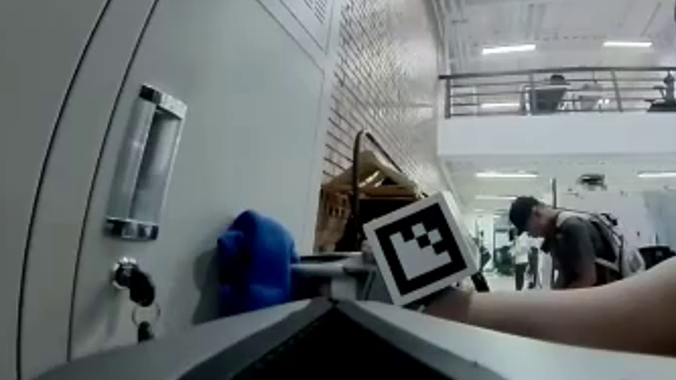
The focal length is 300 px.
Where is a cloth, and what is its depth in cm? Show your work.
Pixel: (254, 261)
Opposite edges: (216, 264), (297, 261)
Size in the image = sqrt((297 - 216)^2 + (264 - 261)^2) = 81 px
Real size: about 6.9 cm
Depth = focal length * real size / size in the image = 300 * 6.9 / 81 = 25.6 cm
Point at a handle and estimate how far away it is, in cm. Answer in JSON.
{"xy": [147, 165], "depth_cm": 19.5}
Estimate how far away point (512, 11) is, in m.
4.61
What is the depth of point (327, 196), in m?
1.46
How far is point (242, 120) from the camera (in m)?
0.28
